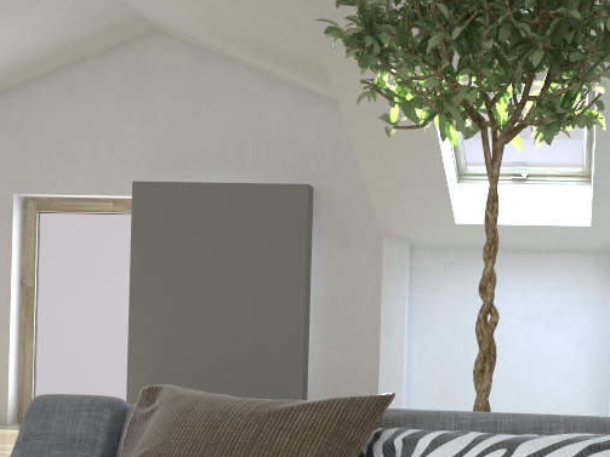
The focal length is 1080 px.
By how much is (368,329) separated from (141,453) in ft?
25.3

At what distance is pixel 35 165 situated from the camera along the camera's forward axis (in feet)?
35.0

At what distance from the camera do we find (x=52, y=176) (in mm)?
10626

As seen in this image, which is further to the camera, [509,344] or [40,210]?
[40,210]

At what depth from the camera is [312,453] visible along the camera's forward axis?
6.51 ft

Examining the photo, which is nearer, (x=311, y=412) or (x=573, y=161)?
(x=311, y=412)

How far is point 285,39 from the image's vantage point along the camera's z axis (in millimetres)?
7945

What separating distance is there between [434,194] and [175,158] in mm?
3170

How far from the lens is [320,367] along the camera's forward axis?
9.79 m

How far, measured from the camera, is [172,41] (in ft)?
34.4

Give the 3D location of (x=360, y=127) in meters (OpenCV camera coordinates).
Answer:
(0.38, -0.67, 7.39)

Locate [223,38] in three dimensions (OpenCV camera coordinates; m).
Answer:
(-0.63, -1.53, 9.23)

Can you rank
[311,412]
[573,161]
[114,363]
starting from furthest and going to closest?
1. [114,363]
2. [573,161]
3. [311,412]

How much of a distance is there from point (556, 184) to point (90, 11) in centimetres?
426

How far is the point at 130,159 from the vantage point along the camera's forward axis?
10.5 metres

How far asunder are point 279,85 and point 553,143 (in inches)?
123

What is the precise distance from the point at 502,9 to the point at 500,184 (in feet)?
19.5

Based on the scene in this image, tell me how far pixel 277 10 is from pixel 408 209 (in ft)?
6.45

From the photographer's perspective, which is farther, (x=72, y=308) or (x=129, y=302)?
(x=72, y=308)

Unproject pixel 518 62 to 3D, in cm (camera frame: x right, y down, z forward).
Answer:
(51, -39, 258)

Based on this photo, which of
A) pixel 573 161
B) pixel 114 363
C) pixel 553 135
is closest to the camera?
pixel 553 135

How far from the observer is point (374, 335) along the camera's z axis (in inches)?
382

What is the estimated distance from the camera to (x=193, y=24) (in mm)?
9255
